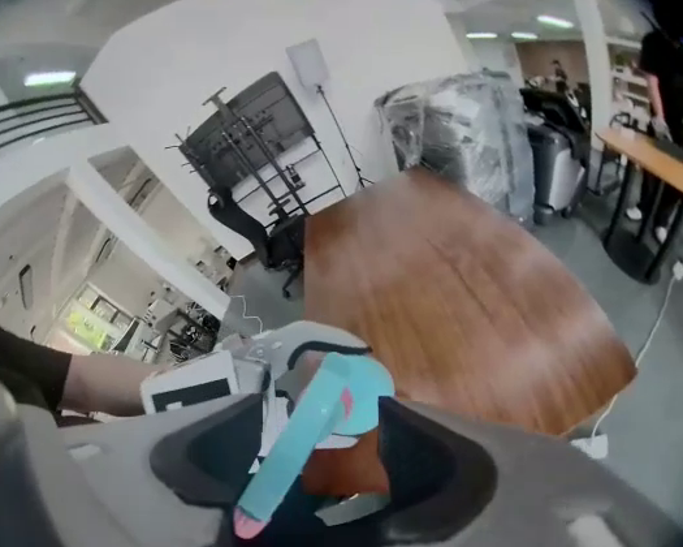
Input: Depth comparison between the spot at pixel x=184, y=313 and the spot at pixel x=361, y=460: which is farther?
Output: the spot at pixel x=184, y=313
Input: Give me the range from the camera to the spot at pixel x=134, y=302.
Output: around 3.64 m
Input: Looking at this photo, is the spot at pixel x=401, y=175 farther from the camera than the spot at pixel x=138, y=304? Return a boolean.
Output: false
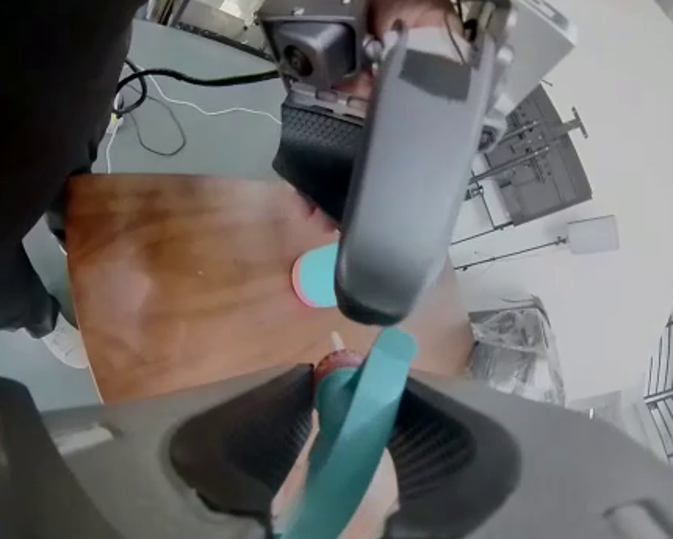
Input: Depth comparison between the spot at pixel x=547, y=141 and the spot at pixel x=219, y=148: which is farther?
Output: the spot at pixel x=547, y=141
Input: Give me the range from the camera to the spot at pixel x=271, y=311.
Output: around 0.28 m
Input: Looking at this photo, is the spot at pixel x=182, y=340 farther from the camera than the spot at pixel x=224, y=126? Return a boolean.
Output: false
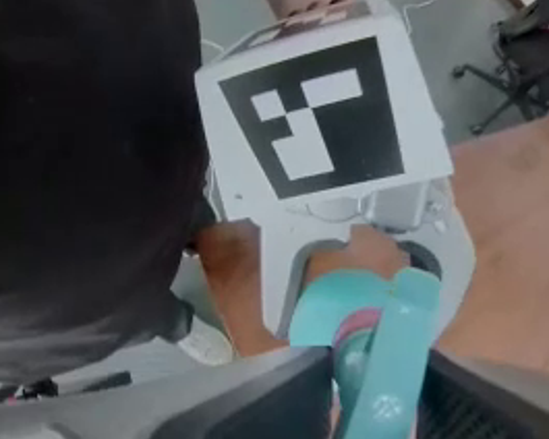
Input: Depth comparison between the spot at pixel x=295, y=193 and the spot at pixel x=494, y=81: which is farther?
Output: the spot at pixel x=494, y=81
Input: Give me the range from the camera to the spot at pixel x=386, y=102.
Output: around 0.08 m
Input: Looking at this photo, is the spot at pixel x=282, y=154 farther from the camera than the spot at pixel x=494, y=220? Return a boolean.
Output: false
